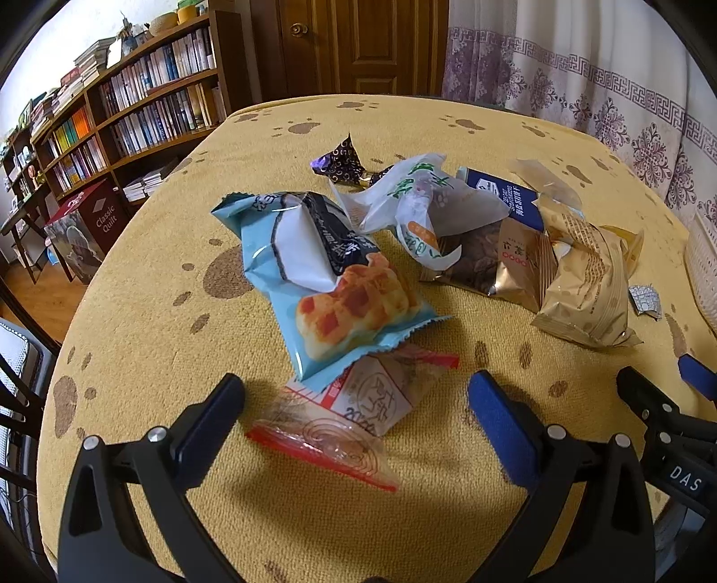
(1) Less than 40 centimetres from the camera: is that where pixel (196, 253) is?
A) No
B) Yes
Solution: B
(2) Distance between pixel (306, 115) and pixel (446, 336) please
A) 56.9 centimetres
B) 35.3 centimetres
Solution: B
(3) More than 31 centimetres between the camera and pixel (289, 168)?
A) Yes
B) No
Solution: B
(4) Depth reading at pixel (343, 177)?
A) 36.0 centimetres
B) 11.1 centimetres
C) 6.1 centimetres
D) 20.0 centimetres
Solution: D
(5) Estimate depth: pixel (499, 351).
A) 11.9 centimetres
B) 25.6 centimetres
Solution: A
